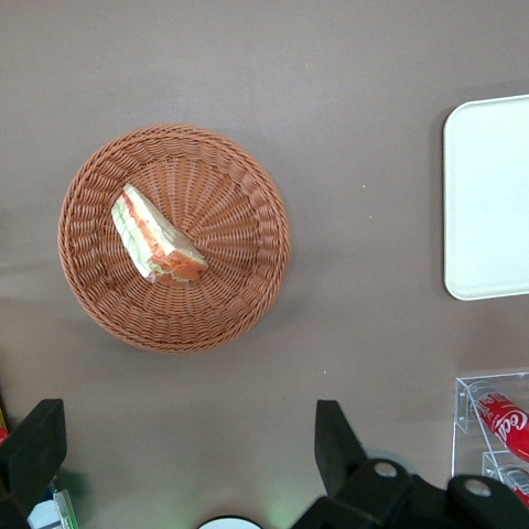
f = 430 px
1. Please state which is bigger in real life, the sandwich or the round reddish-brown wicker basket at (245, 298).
The round reddish-brown wicker basket
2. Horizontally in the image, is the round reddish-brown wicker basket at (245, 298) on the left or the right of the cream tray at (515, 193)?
Left
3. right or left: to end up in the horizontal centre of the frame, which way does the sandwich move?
Right
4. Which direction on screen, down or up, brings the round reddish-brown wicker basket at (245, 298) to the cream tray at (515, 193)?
Up
